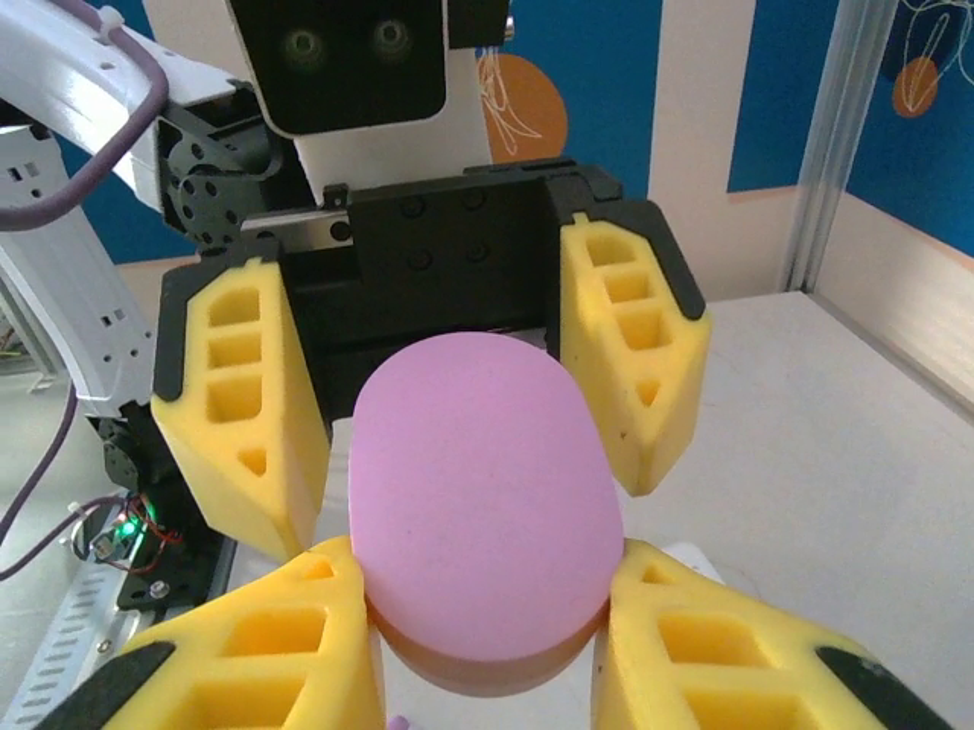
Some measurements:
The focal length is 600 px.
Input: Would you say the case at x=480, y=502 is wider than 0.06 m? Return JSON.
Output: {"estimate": false}
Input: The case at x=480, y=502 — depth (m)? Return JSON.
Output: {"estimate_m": 0.084}
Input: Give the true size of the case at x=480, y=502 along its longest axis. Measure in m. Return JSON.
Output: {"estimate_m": 0.055}
